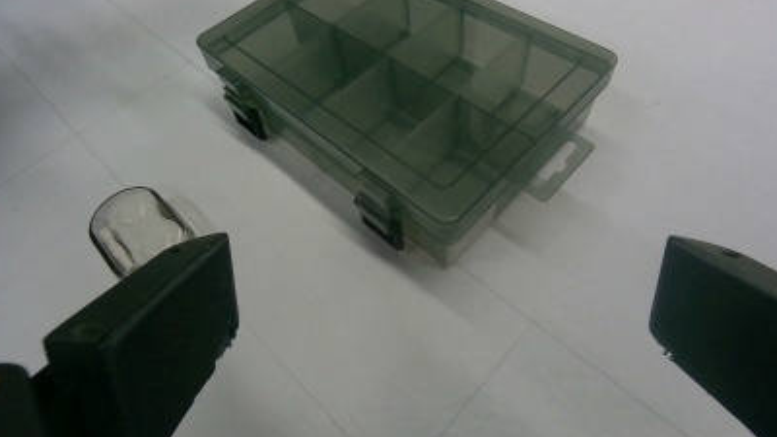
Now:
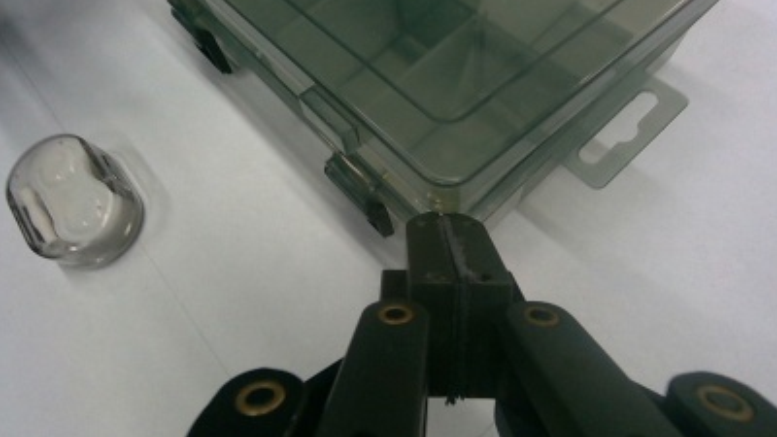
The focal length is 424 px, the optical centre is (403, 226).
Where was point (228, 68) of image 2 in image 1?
[264, 136]
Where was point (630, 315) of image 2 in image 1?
[577, 292]
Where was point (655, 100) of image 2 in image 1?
[575, 145]
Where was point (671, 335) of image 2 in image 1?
[605, 303]
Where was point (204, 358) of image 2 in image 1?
[259, 351]
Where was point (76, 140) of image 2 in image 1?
[148, 191]
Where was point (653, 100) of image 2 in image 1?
[573, 145]
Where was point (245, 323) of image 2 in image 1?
[291, 322]
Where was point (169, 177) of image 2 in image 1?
[219, 218]
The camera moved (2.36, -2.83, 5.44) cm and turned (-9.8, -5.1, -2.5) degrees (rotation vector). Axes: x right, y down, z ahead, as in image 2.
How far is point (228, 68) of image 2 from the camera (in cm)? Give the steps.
Match in image 1: (264, 136)
Lens distortion: small
Without the rotation = (264, 136) rotated by (9.8, 5.1, 2.5) degrees = (304, 54)
Shift in x = 304 − 228 = 76 px
Pixels from centre = 304 − 403 = -99 px
Depth = (focal length × move right − pixels from centre × move ahead) ÷ shift = (424 × 2.36 − (-99) × 5.44) ÷ 76 = (1000.64 − (-538.56)) ÷ 76 = 1539.2 ÷ 76 = 20.3 cm
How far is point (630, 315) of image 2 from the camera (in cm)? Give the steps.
Match in image 1: (577, 292)
Lens distortion: small
Without the rotation = (577, 292) rotated by (9.8, 5.1, 2.5) degrees = (619, 229)
Shift in y = 229 − 315 = -86 px
Pixels from centre = 229 − 226 = 3 px
Depth = (focal length × move down − pixels from centre × move ahead) ÷ shift = (424 × (-2.83) − 3 × 5.44) ÷ (-86) = (-1199.92 − 16.32) ÷ (-86) = -1216.24 ÷ (-86) = 14.1 cm
